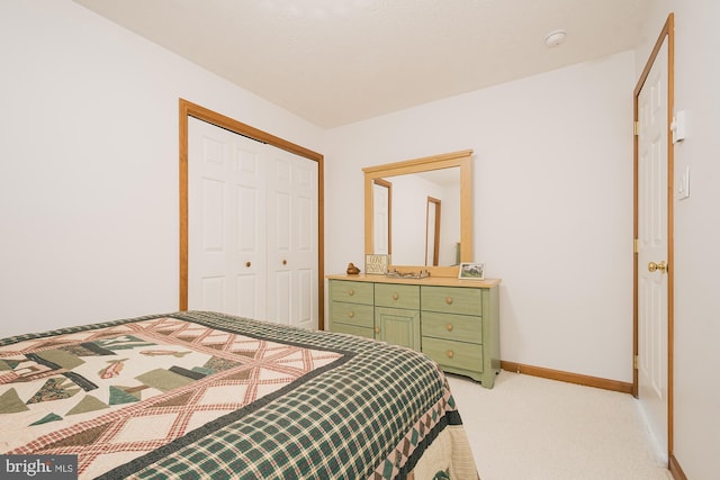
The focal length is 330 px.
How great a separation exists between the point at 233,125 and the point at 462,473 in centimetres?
280

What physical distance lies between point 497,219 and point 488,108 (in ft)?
3.24

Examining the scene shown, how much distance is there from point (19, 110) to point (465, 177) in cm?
297

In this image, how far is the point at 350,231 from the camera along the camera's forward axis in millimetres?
3684

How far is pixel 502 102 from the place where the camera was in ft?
9.22

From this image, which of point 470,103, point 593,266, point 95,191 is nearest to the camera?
point 95,191

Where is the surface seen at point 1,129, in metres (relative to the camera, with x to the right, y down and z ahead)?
(-1.79, -0.55, 1.63)

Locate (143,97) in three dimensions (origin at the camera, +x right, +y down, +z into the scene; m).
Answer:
(-1.45, -0.96, 2.18)

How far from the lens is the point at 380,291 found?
2.86 metres

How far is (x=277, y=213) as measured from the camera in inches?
126

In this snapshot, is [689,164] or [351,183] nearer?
[689,164]

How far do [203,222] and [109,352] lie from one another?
1596mm

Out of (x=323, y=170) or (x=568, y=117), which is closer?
(x=568, y=117)

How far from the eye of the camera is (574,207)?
2.52 m

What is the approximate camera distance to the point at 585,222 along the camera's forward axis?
2.48 meters

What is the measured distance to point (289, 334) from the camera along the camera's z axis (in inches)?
52.0

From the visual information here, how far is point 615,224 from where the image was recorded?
93.6 inches

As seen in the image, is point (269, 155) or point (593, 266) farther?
point (269, 155)

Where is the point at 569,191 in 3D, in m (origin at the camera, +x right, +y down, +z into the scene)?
(1.63, -0.38, 2.54)

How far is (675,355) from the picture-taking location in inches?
55.7

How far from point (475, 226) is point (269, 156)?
204 cm

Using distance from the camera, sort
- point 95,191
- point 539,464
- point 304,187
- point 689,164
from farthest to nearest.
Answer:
1. point 304,187
2. point 95,191
3. point 539,464
4. point 689,164

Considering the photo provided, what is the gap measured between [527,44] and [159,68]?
257cm
